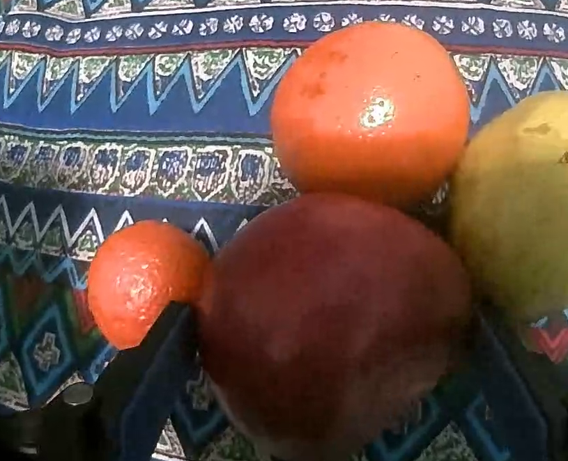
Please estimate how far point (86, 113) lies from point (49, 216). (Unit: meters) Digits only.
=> 0.054
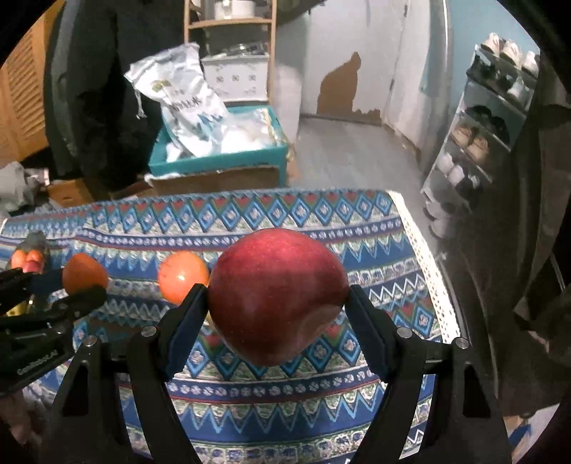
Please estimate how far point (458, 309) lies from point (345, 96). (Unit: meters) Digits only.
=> 1.539
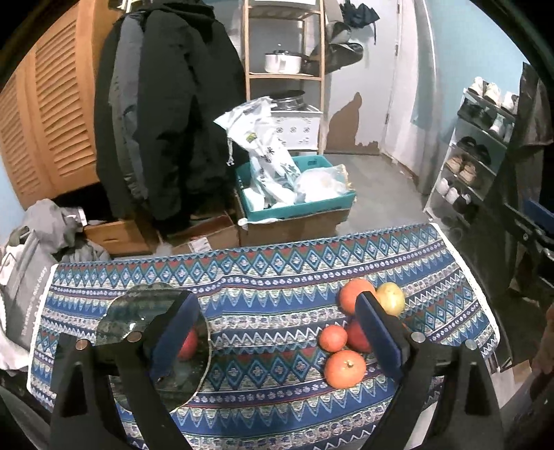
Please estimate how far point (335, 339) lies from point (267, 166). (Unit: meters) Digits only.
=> 0.490
